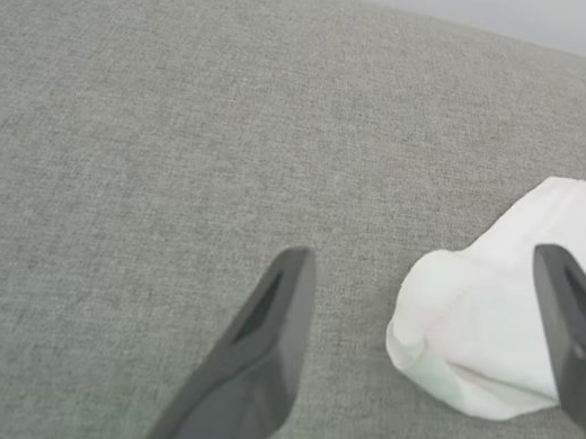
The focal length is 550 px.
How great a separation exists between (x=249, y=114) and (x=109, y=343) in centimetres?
11.1

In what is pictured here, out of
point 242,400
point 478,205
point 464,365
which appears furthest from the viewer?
point 478,205

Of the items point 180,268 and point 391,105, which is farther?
point 391,105

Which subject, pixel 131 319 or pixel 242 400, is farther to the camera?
pixel 131 319

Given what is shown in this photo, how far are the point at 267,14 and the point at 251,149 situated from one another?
11.5 cm

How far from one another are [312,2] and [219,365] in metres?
0.283

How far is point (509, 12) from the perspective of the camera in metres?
0.485

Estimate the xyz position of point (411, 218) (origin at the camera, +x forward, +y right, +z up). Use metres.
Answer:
(0.211, 0.045, 0.000)

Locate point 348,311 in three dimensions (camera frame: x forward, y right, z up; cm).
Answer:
(18.4, 1.8, -3.0)

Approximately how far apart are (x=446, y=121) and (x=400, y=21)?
96 mm

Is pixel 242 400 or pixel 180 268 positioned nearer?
pixel 242 400

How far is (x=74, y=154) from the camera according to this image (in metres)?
0.226

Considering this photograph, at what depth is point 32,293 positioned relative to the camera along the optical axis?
0.618 feet

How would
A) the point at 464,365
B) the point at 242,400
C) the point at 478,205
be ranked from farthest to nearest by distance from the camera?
the point at 478,205 → the point at 464,365 → the point at 242,400

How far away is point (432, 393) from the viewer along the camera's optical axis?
165 mm

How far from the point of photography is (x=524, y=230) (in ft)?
0.647

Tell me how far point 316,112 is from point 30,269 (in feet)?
0.403

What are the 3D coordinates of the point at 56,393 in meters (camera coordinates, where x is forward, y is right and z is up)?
(0.170, -0.061, -0.046)

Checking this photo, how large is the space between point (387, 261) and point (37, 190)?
12.3 cm

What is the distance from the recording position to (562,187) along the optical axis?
212 millimetres

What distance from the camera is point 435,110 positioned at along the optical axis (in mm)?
259

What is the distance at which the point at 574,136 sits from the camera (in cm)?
25.3

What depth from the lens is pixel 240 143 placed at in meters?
0.234
